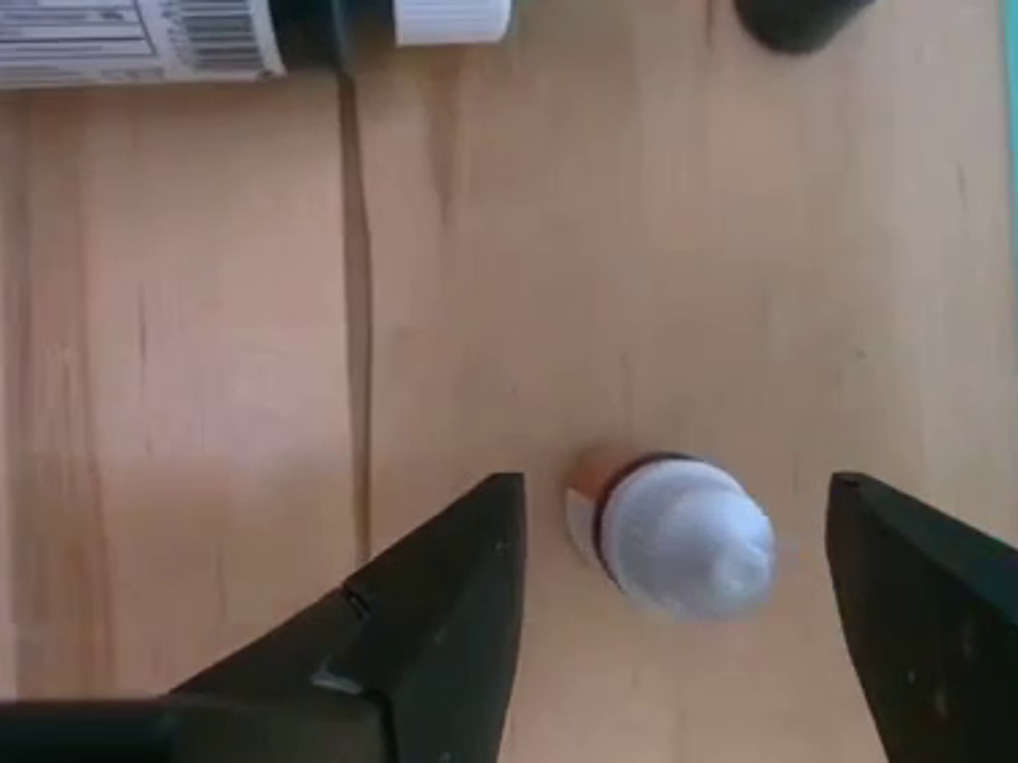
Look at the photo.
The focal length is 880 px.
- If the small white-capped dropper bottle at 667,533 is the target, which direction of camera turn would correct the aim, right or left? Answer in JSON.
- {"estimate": "right"}
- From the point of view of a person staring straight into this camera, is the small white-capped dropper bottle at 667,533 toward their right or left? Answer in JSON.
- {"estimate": "left"}
